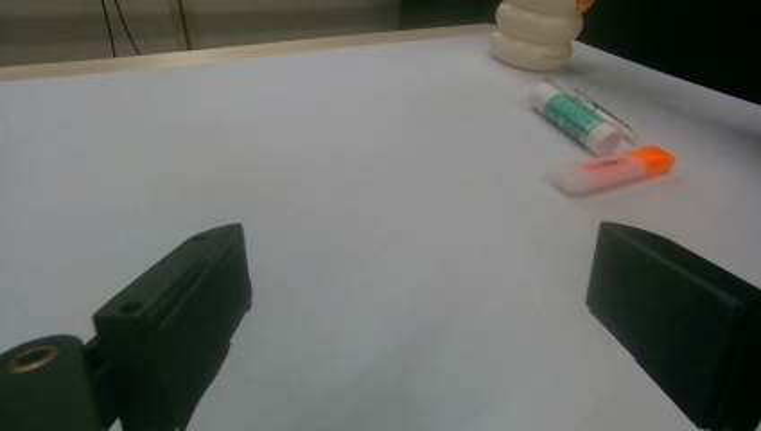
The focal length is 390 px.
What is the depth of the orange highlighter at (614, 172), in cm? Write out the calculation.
Actual size: about 2.2 cm
Opposite edges: (611, 157), (617, 185)
Size in pixels = sqrt((617 - 611)^2 + (185 - 157)^2) = 29 px
Depth = focal length * actual size / size in pixels = 390 * 2.2 / 29 = 29.6 cm
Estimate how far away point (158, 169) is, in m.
0.25
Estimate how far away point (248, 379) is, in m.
0.16
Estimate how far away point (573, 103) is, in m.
0.35
